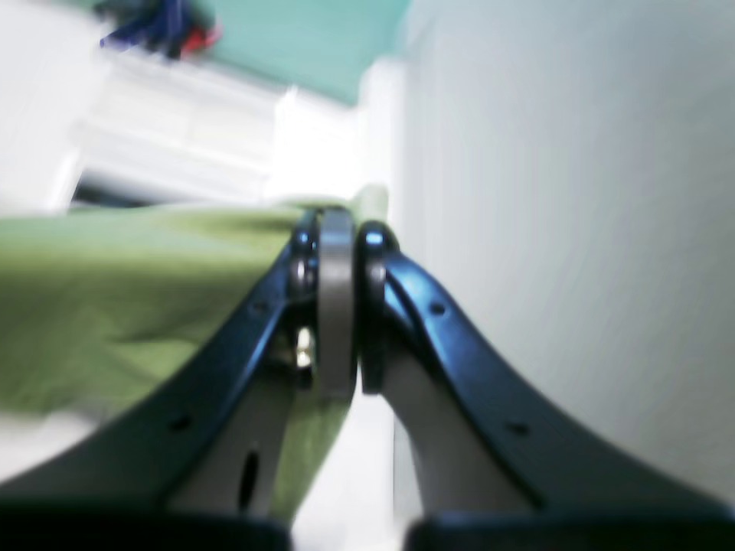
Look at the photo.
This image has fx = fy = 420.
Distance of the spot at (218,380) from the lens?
0.066 m
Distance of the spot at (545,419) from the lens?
0.061 m
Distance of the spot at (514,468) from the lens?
0.052 m
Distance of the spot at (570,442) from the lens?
0.057 m
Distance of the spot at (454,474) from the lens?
0.069 m
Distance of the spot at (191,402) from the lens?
0.061 m
